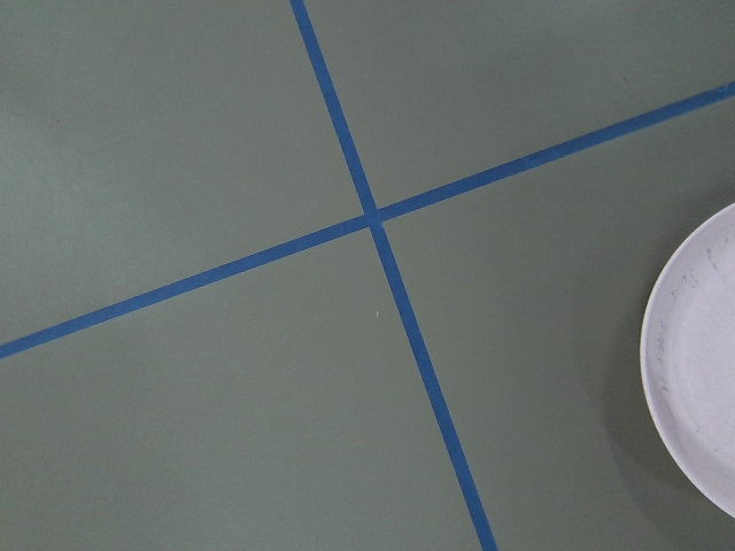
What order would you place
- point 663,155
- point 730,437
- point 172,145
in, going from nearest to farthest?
1. point 730,437
2. point 663,155
3. point 172,145

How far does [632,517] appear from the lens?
1.189 feet

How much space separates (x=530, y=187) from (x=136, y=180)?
0.971 feet

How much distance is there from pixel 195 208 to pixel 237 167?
4.4 cm

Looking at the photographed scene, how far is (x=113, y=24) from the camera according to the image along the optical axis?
42.3cm

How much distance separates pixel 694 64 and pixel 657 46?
29 millimetres

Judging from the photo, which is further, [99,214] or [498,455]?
[99,214]

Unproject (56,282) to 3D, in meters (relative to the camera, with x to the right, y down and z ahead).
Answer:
(-0.239, 0.003, 0.410)

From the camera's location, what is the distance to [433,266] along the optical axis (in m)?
0.386

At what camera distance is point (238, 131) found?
1.333ft

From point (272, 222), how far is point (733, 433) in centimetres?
34.9

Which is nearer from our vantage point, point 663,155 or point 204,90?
point 663,155

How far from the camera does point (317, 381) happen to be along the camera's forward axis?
38.7cm

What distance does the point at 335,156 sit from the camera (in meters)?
0.398

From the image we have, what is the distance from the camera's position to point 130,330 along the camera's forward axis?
0.402 m

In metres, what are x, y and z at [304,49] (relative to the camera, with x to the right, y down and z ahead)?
(-0.048, -0.174, 0.407)

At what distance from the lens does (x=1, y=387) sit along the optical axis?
0.407 metres

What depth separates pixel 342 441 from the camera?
382 millimetres

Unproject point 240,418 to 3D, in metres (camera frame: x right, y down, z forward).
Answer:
(-0.093, 0.102, 0.390)

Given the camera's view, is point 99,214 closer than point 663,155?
No

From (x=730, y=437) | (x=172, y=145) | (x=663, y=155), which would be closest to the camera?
(x=730, y=437)

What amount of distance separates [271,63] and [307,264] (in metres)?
0.157

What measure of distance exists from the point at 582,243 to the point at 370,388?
183 millimetres
